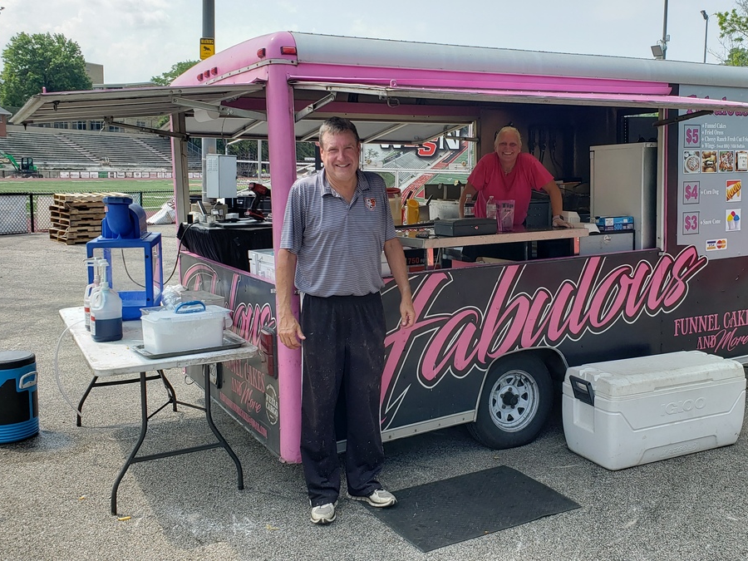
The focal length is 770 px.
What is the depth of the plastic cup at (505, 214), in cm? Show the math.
Edge pixels: (505, 200), (506, 232)
Actual size ~ 21.5 cm
Size in the image = sqrt((506 - 505)**2 + (232 - 200)**2) = 32 px
Distance = focal length * actual size / size in the image = 770 * 21.5 / 32 = 517.3 cm
